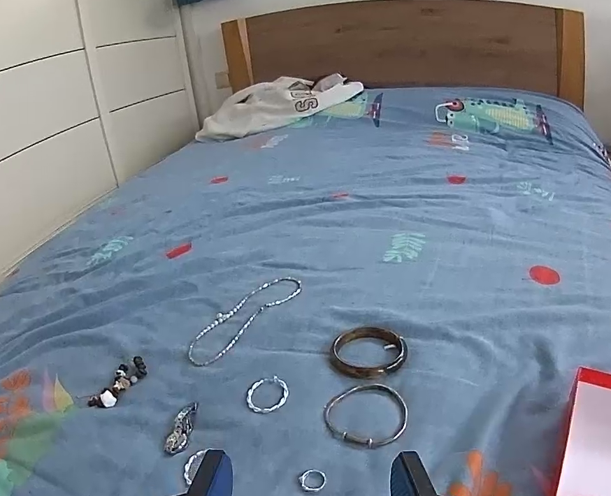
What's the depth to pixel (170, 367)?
0.435 m.
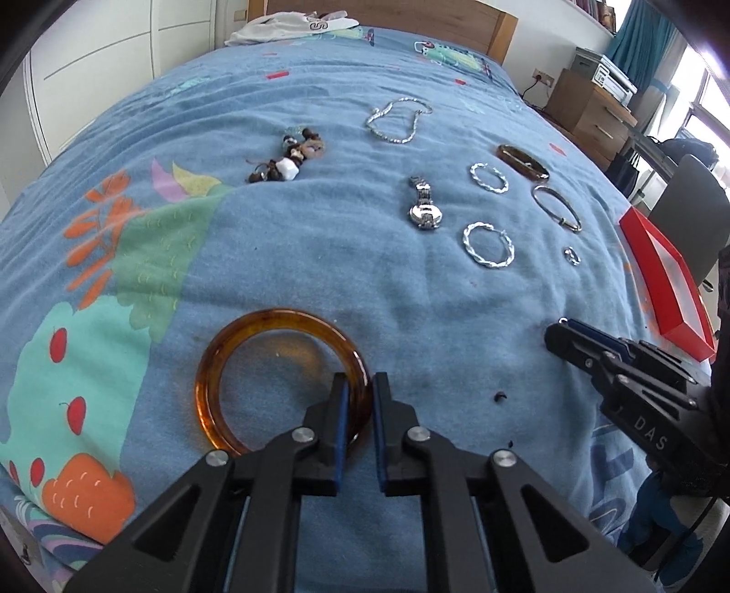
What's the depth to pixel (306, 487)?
0.064 m.
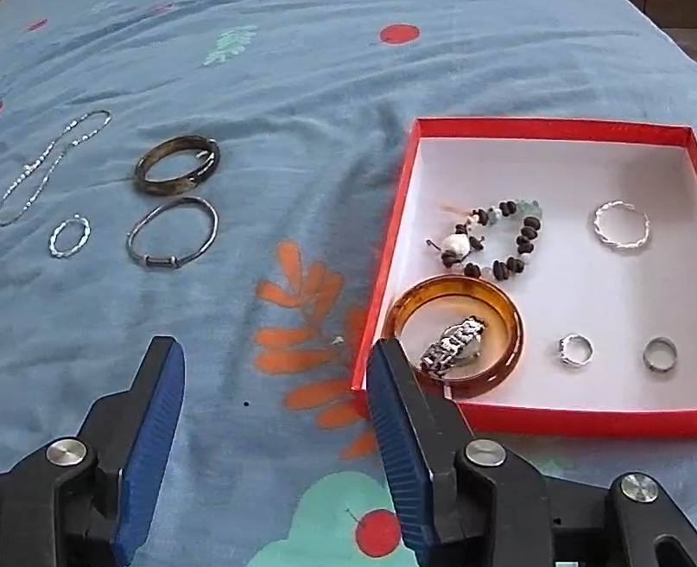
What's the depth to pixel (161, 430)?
0.094 m.
